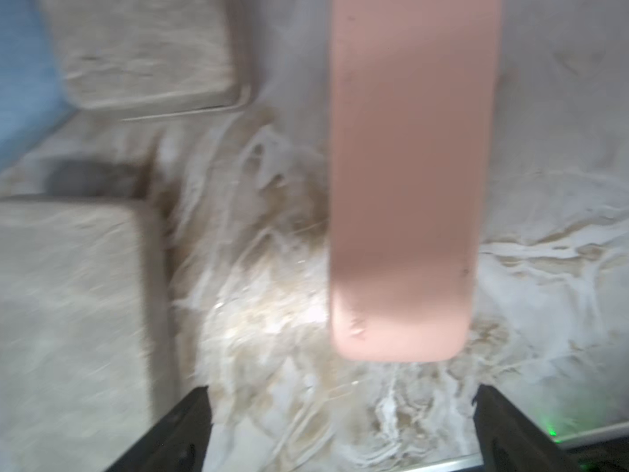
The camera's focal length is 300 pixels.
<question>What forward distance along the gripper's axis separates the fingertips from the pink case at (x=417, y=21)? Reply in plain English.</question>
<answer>Roughly 7.8 cm ahead of the tips.</answer>
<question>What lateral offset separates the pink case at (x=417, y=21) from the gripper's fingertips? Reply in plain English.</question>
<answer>Looks like 2.7 cm to the right.</answer>
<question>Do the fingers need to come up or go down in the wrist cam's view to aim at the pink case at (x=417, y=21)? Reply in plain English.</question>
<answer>The gripper should go up.</answer>
